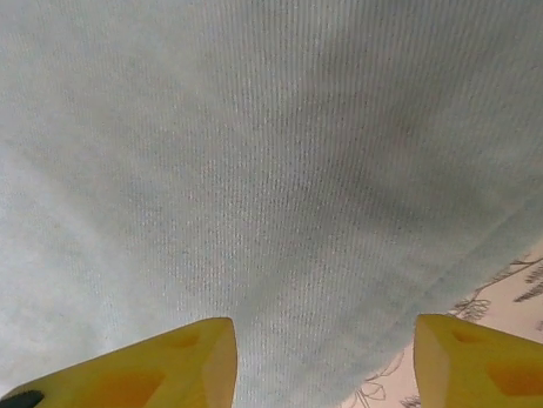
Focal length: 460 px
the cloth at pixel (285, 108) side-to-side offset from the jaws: left: 1 cm
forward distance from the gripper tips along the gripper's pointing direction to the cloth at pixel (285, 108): 5 cm
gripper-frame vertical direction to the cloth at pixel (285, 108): up
